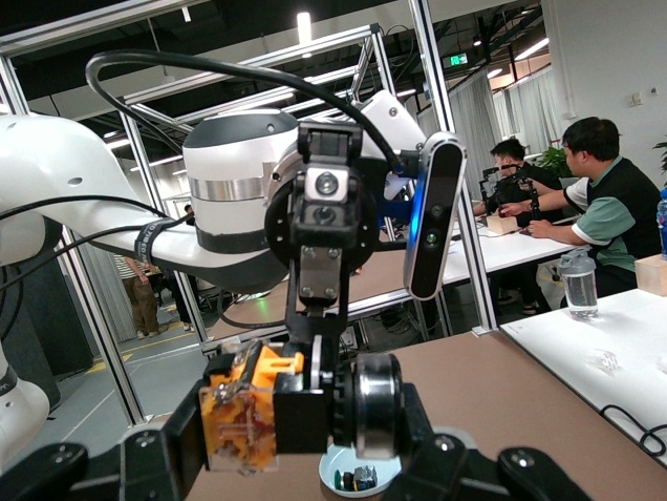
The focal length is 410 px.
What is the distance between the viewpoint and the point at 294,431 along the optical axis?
125 mm

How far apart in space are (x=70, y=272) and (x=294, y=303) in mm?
1243

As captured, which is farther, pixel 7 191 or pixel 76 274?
pixel 76 274

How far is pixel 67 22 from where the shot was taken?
1.091m

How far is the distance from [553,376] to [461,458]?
1.006 m

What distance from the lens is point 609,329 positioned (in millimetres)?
1086

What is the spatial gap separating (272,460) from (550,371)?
103.5 centimetres

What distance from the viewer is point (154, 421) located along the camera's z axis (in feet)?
4.211

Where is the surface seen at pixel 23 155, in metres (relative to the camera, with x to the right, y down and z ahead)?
(-0.312, -0.095, 0.407)

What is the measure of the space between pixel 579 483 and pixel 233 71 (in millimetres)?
788

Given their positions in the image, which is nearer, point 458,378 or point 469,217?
point 458,378

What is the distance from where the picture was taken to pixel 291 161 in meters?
0.227

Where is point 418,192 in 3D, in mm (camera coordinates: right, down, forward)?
(49, -33, 233)

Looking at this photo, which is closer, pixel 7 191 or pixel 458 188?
pixel 458 188

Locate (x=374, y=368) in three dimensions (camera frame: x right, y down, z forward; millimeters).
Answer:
(14, 39, 135)

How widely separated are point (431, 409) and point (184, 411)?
0.933 meters

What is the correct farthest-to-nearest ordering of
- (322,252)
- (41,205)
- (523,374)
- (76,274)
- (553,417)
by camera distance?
(76,274)
(523,374)
(553,417)
(41,205)
(322,252)

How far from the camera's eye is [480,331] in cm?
127.1

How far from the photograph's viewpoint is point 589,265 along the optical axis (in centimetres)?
114.9

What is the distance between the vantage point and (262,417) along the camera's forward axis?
12.4cm

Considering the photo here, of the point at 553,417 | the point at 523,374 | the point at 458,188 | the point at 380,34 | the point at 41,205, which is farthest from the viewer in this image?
the point at 380,34

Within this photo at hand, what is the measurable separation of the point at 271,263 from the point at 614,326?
1.127m

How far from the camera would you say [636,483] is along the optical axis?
0.627m
